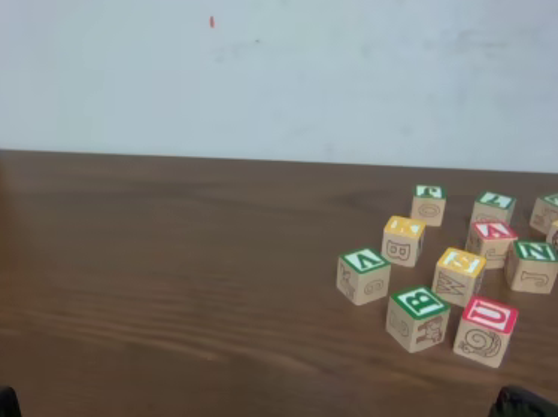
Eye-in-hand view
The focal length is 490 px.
1. Looking at the wooden cube near (x=418, y=310), how wide is it? Give it in metres.
0.040 m or so.
2. Not the length, the width: how wide is the wooden block near (x=361, y=264)? Give it in metres.
Roughly 0.038 m.
3. Give the depth of the wooden cube near (x=418, y=310) relative to the camera. Give it in metres.
The depth is 0.322 m.
